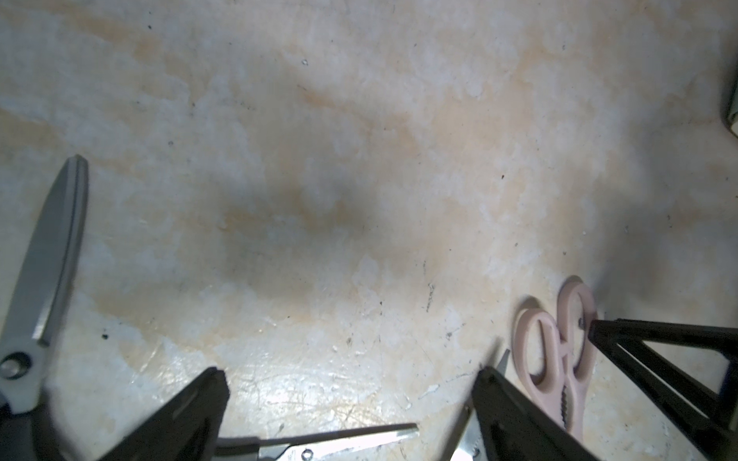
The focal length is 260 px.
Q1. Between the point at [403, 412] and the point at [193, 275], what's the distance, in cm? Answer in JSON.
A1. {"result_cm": 13.8}

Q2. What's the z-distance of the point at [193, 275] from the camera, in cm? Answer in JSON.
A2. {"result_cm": 12.3}

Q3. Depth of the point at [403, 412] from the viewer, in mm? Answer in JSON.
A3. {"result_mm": 158}

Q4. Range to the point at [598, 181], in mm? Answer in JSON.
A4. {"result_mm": 204}

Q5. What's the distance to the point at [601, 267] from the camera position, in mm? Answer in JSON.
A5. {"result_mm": 207}

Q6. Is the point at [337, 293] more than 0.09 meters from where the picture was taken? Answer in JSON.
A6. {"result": true}

